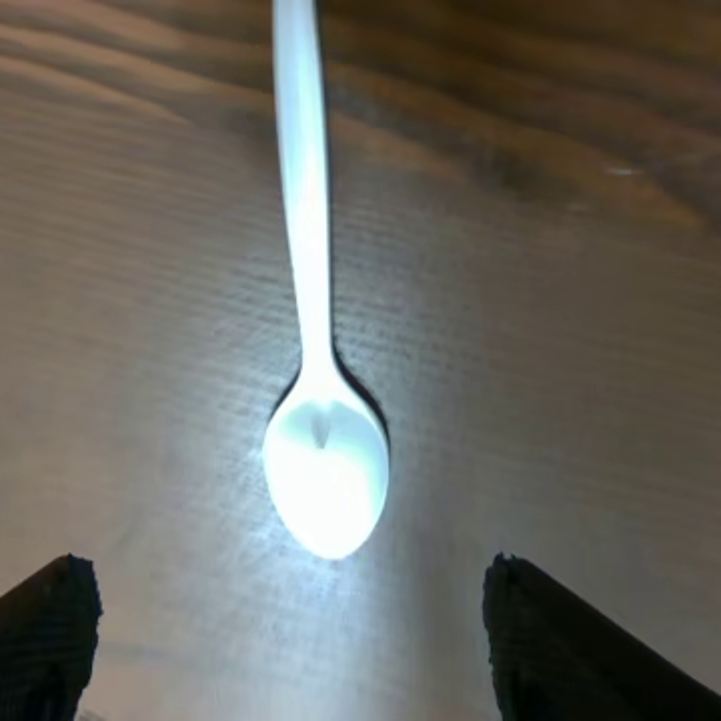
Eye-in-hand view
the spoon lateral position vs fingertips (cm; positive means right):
1.4
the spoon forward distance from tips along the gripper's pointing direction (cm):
9.3
